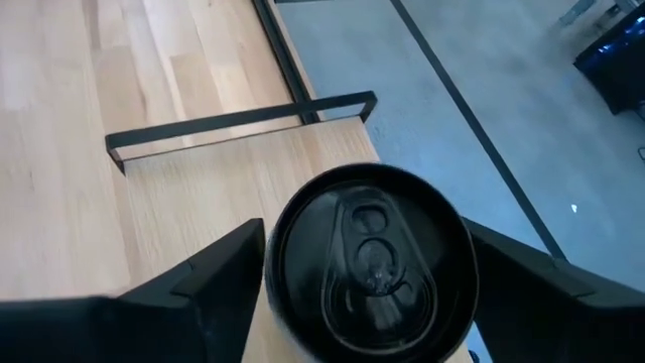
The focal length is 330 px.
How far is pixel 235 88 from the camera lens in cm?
46.1

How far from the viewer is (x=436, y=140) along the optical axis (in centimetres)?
172.8

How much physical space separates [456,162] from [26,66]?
167.5cm

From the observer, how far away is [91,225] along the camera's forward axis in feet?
1.136

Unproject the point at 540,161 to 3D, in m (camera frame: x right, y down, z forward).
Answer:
(1.254, -0.109, 1.839)

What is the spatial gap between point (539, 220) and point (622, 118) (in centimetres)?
122.2

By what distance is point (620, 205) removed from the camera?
6.051 ft

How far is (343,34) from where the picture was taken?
1911 millimetres

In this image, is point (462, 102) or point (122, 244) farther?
point (462, 102)

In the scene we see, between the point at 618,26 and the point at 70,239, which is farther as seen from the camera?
the point at 618,26

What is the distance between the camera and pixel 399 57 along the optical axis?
193.9 centimetres

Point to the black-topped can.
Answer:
[368,264]

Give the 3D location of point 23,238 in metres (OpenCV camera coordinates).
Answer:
(-0.299, 0.058, 0.327)

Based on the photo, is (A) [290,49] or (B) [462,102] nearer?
(A) [290,49]

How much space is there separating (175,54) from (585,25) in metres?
3.304

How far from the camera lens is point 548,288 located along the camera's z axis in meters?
0.063

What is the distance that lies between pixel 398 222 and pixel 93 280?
1.159 ft

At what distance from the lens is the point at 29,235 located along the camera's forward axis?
329 mm
